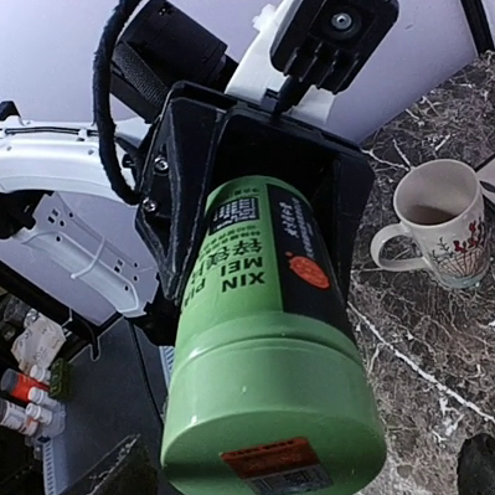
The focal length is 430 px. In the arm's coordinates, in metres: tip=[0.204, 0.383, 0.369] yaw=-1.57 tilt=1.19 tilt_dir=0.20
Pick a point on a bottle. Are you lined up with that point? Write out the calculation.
Bottle: pixel (274, 431)
Spot straight below the gripper: (307, 462)
Error right in the picture ≈ 0.006 m, ignoring height (the point only appears left of the landing spot because of the viewpoint)
Error up in the picture ≈ 0.001 m
Picture right, in the arm's axes = (cos(yaw), sin(yaw)) = (cos(-1.57), sin(-1.57)) = (0.001, -1.000)
Picture up, in the arm's axes = (-sin(yaw), cos(yaw)) = (1.000, 0.001)
Move = error right × picture right + error up × picture up = 0.006 × (0.001, -1.000) + 0.001 × (1.000, 0.001) = (0.001, -0.006) m
Target = tip + move = (0.204, 0.383) + (0.001, -0.006) = (0.205, 0.377) m
Length of the move = √(0.001² + (-0.006)²) = 0.006 m
Lined up (within 0.02 m)? 0.006 < 0.02, so yes
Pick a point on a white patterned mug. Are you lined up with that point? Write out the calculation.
White patterned mug: pixel (439, 195)
Spot straight below the gripper: (307, 462)
Error right in the picture ≈ 0.039 m
Error up in the picture ≈ 0.315 m
Picture right, in the arm's axes = (cos(yaw), sin(yaw)) = (cos(-1.57), sin(-1.57)) = (0.001, -1.000)
Picture up, in the arm's axes = (-sin(yaw), cos(yaw)) = (1.000, 0.001)
Move = error right × picture right + error up × picture up = 0.039 × (0.001, -1.000) + 0.315 × (1.000, 0.001) = (0.315, -0.039) m
Target = tip + move = (0.204, 0.383) + (0.315, -0.039) = (0.519, 0.344) m
Length of the move = √(0.315² + (-0.039)²) = 0.317 m
Lined up (within 0.02 m)? 0.317 ≥ 0.02, so no
